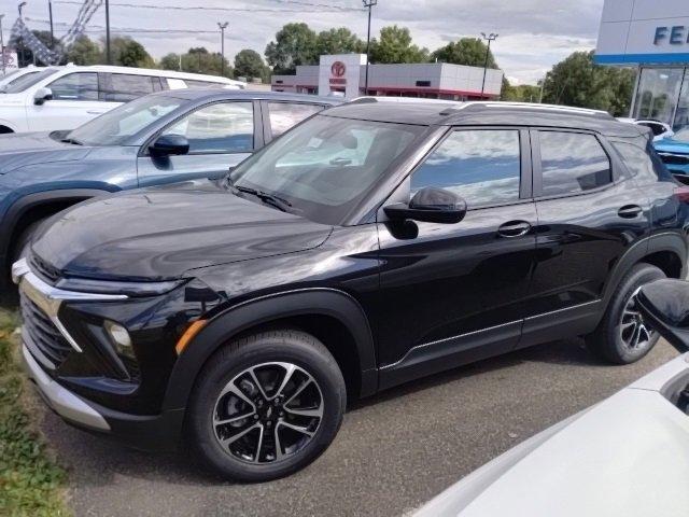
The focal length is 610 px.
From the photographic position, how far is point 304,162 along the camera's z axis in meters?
3.64

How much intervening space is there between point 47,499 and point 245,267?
131 cm

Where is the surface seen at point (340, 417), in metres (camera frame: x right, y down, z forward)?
(-0.02, 0.77, 2.96)

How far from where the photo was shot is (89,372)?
2.53 meters

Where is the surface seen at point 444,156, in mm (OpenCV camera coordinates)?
(544, -556, 3326)

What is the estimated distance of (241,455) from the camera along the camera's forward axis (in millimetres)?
2814

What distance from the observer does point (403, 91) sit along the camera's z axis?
199ft

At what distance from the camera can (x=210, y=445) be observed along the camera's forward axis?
8.82 ft

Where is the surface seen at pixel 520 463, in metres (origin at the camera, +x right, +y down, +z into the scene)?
(0.46, 0.53, 1.58)

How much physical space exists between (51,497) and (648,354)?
4.22 metres

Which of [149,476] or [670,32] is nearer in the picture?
[149,476]

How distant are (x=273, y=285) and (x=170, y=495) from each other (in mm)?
1071

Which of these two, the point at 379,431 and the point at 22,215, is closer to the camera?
the point at 379,431

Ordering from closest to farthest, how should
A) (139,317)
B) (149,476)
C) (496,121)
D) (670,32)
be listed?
(139,317) → (149,476) → (496,121) → (670,32)

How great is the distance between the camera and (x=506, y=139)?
142 inches

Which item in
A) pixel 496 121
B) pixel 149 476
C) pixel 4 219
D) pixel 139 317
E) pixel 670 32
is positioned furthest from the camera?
pixel 670 32

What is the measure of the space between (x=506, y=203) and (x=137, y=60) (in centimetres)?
7835

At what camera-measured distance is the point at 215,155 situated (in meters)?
5.42

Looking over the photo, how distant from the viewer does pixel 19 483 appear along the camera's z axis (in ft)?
8.75

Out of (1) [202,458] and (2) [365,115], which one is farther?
(2) [365,115]

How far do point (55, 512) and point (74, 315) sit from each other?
0.83 meters

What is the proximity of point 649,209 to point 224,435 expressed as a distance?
3.18m

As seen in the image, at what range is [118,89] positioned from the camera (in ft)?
33.1
